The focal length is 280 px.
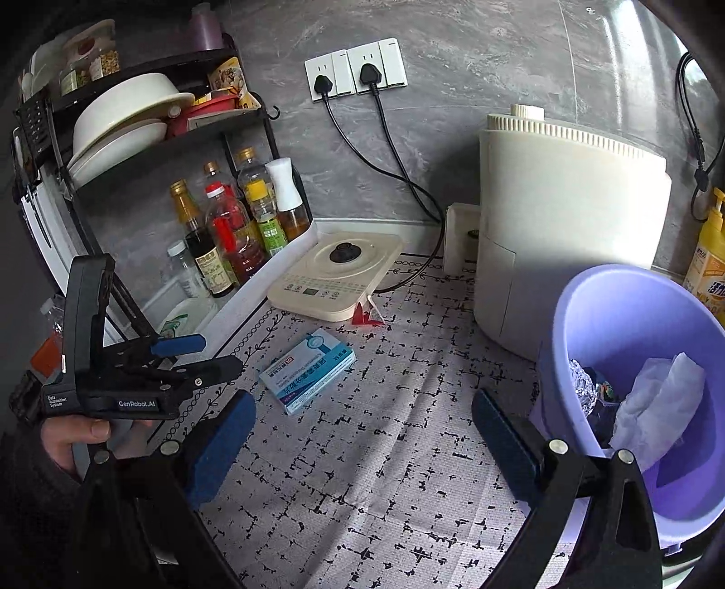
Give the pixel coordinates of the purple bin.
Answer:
[635,326]

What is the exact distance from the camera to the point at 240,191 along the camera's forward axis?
1.835ft

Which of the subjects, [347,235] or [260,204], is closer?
[260,204]

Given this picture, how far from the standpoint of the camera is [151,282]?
0.468 meters

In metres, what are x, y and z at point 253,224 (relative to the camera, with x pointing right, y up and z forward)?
(-0.219, 0.173, 0.512)

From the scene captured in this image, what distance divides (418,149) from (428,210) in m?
0.113

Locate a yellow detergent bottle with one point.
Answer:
[707,258]

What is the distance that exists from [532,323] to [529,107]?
225 mm

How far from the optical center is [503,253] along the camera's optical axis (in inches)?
9.32

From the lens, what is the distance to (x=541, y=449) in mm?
65

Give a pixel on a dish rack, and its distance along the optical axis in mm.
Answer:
(157, 153), 273 mm

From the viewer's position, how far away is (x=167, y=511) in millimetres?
42

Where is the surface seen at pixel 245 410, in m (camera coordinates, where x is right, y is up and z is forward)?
(-0.048, -0.041, 0.102)

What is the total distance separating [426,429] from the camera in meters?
0.256

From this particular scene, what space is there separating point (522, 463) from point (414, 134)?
458mm

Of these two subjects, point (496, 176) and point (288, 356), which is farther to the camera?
point (288, 356)

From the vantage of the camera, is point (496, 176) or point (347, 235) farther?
point (347, 235)

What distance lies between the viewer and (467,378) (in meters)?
0.293

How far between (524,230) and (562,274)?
5.2 cm

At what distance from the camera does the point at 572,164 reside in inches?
5.46
